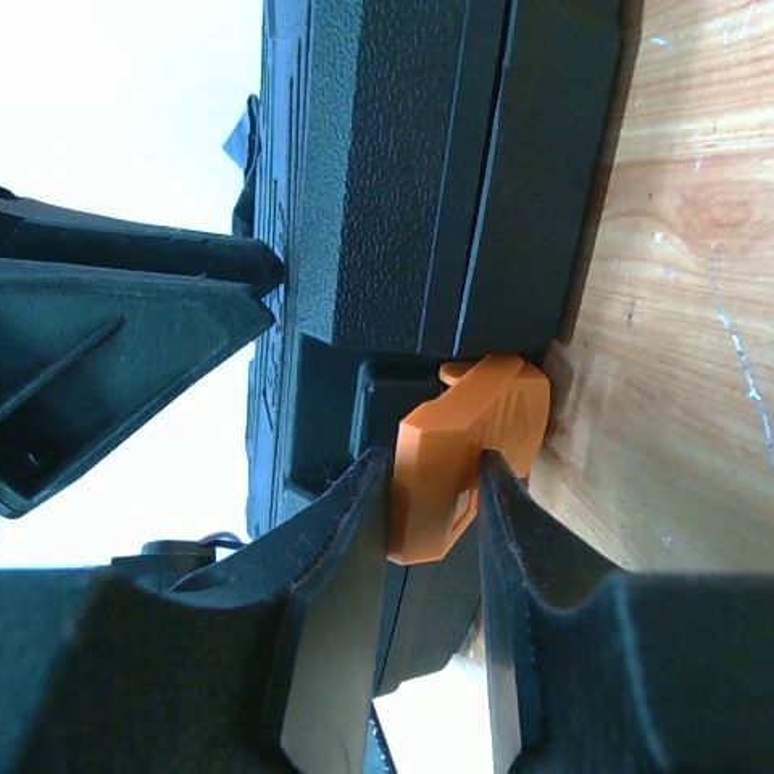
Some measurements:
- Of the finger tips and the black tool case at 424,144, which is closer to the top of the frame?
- the black tool case at 424,144
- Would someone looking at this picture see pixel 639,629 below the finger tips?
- yes
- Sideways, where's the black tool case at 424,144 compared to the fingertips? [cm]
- left by 0.1 cm
